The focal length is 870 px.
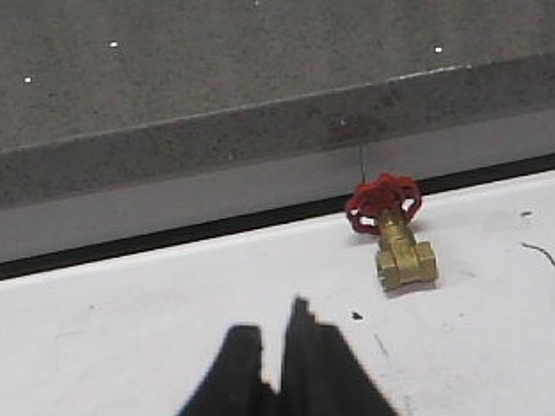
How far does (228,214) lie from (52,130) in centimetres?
13.2

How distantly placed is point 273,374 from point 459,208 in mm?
192

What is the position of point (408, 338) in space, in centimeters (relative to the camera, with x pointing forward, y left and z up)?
(49.9, -7.5, -7.5)

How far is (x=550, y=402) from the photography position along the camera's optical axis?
17.50 inches

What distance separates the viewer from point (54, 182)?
57.7 centimetres

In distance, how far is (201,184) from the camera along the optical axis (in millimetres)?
595

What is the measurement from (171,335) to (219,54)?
0.730 feet

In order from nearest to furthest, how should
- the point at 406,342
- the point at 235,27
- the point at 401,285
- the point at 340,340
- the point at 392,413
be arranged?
the point at 392,413
the point at 340,340
the point at 406,342
the point at 401,285
the point at 235,27

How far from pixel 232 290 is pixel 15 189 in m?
0.158

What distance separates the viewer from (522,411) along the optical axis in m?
0.442

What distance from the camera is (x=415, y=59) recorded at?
58.6 centimetres

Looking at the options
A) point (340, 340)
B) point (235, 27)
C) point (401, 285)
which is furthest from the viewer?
point (235, 27)

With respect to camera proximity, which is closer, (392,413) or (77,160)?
(392,413)

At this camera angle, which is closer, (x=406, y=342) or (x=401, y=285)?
(x=406, y=342)

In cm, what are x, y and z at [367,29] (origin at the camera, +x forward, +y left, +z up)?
(64.2, -6.7, 13.2)

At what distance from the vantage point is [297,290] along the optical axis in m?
0.551

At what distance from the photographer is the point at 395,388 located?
1.532 feet

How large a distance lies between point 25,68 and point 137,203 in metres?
0.163

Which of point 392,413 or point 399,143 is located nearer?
point 392,413

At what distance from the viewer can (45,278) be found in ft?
1.969

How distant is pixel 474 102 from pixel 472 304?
0.480ft

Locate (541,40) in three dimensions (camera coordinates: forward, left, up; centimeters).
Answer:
(58.4, -17.8, 11.3)

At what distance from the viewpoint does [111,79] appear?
0.635 metres
